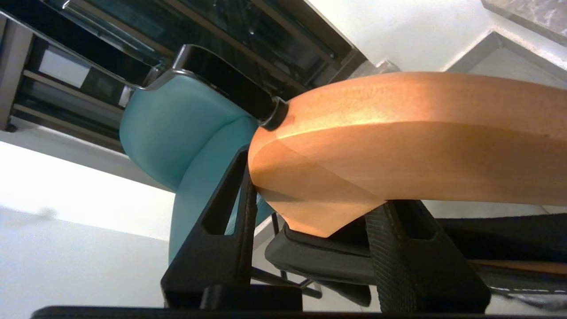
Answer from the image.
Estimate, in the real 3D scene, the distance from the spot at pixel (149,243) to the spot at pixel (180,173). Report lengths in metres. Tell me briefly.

Straight line: 0.67m.

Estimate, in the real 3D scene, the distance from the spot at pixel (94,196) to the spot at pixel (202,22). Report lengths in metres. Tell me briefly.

Straight line: 0.87m.

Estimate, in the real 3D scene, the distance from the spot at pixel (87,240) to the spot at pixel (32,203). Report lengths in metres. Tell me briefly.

Straight line: 0.26m.

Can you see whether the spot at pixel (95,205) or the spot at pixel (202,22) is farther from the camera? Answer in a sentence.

The spot at pixel (95,205), it's more distant.

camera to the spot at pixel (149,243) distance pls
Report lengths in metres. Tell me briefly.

Depth: 1.47m.

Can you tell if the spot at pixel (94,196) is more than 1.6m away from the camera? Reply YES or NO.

NO.

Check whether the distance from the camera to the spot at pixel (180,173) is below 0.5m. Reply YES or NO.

NO.

